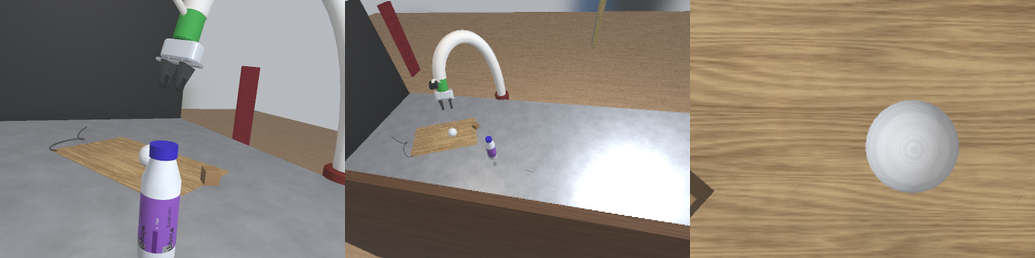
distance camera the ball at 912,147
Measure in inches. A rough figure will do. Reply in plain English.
The distance from the camera to the ball at 912,147 is 11 in.
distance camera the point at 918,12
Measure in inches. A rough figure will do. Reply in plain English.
The distance from the camera to the point at 918,12 is 12 in.
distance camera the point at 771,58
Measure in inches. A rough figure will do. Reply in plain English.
The distance from the camera to the point at 771,58 is 13 in.
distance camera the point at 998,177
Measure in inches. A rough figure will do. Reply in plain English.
The distance from the camera to the point at 998,177 is 12 in.
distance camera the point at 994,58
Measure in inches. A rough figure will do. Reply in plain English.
The distance from the camera to the point at 994,58 is 12 in.
